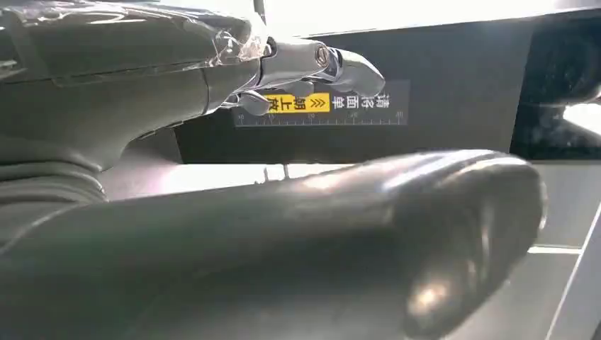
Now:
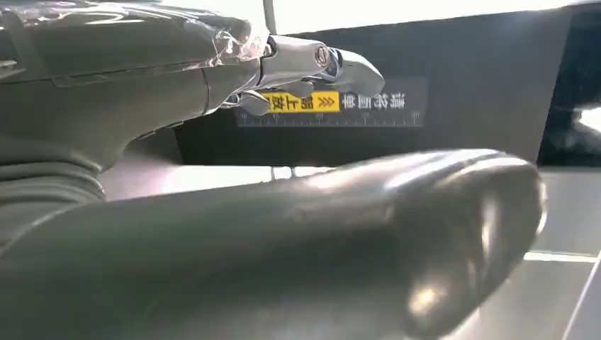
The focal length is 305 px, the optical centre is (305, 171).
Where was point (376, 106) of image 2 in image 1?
[363, 106]
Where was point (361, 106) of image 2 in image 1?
[349, 106]
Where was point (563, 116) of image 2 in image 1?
[531, 114]
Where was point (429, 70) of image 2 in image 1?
[411, 73]
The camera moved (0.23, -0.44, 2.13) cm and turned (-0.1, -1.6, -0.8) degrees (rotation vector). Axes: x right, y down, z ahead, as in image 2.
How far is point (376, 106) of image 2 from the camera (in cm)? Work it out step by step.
Same point in image 1: (363, 106)
Lens distortion: small
Corrected for the turn = (363, 106) rotated by (0.1, 1.6, 0.8) degrees = (373, 106)
Shift in x = 373 - 376 = -3 px, too small to triangulate
Depth by eye: about 27.7 cm
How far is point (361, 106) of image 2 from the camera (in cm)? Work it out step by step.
Same point in image 1: (349, 106)
Lens distortion: small
Corrected for the turn = (349, 106) rotated by (0.1, 1.6, 0.8) degrees = (359, 106)
Shift in x = 359 - 361 = -2 px, too small to triangulate
Depth by eye: about 28.0 cm
